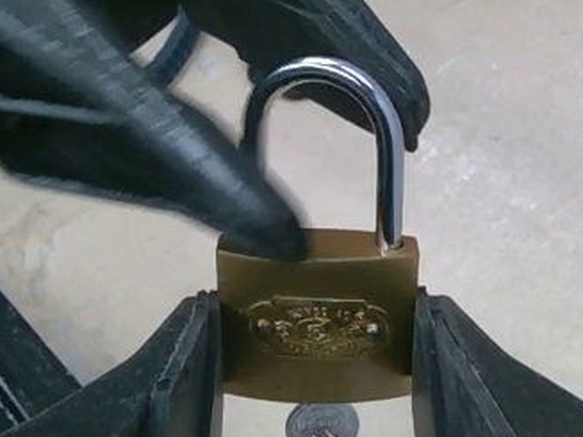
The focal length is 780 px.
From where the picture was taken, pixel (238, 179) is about 125 millimeters away.
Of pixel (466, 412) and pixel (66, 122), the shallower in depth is pixel (466, 412).
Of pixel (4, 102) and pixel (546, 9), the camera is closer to pixel (4, 102).
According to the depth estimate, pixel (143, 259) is 438 millimeters from the camera.
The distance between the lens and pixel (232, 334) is 145 millimeters.
